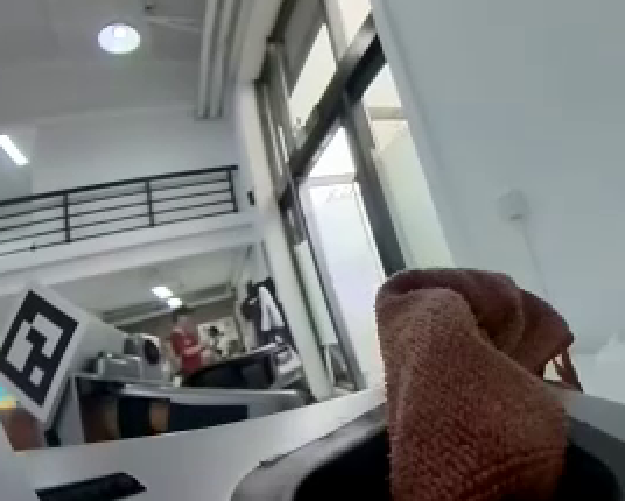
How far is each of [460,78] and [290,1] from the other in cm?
360.2

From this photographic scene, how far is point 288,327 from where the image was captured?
428.8 cm

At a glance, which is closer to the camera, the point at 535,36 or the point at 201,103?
the point at 535,36

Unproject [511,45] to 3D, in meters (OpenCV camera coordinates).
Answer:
(0.544, -0.615, 0.812)

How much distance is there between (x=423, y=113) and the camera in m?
1.296

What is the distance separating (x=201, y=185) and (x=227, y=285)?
1.530 metres

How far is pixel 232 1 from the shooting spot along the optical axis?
12.825ft

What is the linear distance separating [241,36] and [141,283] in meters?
3.417

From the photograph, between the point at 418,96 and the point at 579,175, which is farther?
the point at 418,96

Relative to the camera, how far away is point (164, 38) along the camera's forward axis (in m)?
4.876

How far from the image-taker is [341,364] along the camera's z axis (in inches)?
155.97

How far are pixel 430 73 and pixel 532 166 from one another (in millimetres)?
609

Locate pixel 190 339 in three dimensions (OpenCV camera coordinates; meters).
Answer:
(-1.471, 1.035, 4.416)

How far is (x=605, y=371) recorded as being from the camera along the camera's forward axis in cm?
57.1

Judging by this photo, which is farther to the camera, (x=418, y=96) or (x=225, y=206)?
(x=225, y=206)

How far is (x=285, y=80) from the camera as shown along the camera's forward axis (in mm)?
4107

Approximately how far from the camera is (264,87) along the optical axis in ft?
16.538

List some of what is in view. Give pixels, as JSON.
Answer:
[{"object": "cloth", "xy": [465, 422]}]
